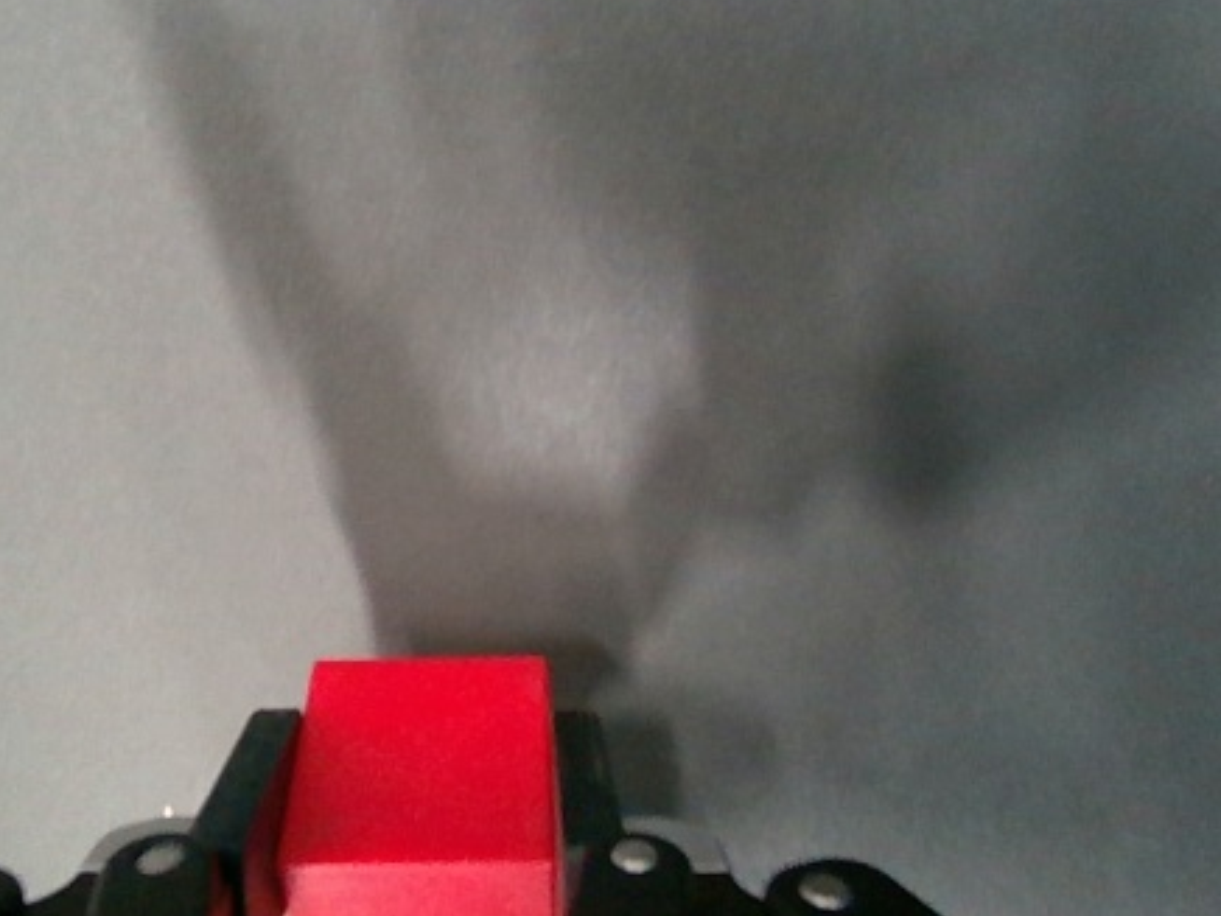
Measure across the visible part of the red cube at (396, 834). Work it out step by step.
Physical span ~ 3.4 cm
Opposite edges: (281, 834), (564, 834)
Apparent span = 564 - 281 = 283 px
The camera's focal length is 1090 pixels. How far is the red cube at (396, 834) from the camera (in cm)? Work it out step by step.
Depth = focal length * physical span / apparent span = 1090 * 3.4 / 283 = 13.1 cm
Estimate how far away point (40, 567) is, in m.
0.19
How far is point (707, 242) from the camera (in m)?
0.14
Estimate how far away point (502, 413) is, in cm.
15.3
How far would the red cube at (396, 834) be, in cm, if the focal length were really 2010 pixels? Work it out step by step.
Depth = focal length * physical span / apparent span = 2010 * 3.4 / 283 = 24.1 cm
